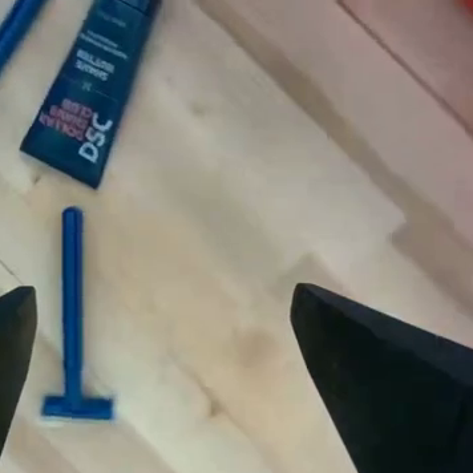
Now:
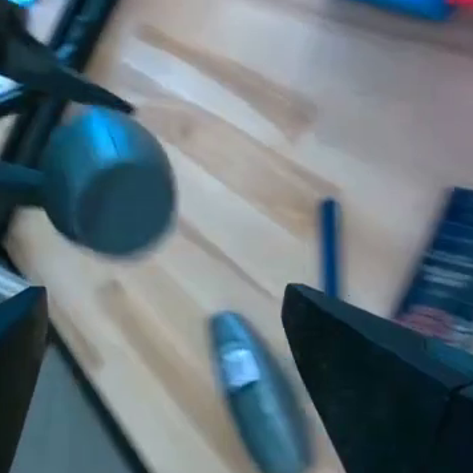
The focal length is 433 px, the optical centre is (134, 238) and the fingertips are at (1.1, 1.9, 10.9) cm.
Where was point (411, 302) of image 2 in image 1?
[59, 95]
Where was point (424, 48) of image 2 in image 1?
out of view
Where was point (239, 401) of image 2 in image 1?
out of view
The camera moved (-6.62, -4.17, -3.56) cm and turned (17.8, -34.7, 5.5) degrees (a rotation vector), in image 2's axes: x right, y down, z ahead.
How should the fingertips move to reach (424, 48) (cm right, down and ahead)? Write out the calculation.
In image 1: out of view, so can't triangulate
Estimated depth ≈ 26.4 cm
Right of the camera ≈ 17.9 cm
Down from the camera ≈ -11.7 cm
Offset = (right, down, depth) - fingertips = (17.9, -11.7, 26.4) - (1.1, 1.9, 10.9) = (16.8, -13.6, 15.5) cm
Between the fingers? no
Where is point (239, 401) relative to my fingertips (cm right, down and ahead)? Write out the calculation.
In image 1: out of view, so can't triangulate
Estimated depth ≈ 27.5 cm
Right of the camera ≈ 6.7 cm
Down from the camera ≈ 10.5 cm
Offset = (right, down, depth) - fingertips = (6.7, 10.5, 27.5) - (1.1, 1.9, 10.9) = (5.6, 8.6, 16.6) cm
Between the fingers? no
